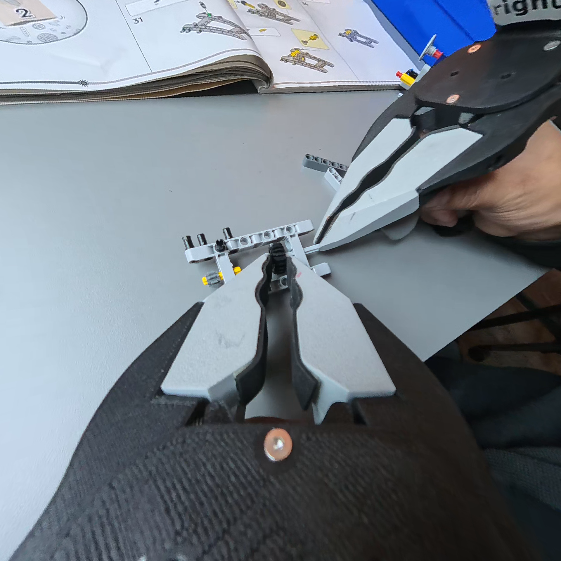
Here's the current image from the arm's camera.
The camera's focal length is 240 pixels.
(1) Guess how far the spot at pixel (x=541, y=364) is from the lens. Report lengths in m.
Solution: Approximately 1.119 m.
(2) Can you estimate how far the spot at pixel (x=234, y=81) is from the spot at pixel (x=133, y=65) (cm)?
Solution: Approximately 7.9 cm.
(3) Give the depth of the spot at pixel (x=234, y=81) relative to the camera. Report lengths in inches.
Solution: Approximately 8.3 in.
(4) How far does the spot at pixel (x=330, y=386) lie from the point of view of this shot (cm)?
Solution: Approximately 6.5 cm.
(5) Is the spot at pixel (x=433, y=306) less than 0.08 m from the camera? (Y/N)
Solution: N.
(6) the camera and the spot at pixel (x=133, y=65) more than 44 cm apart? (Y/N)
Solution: N.
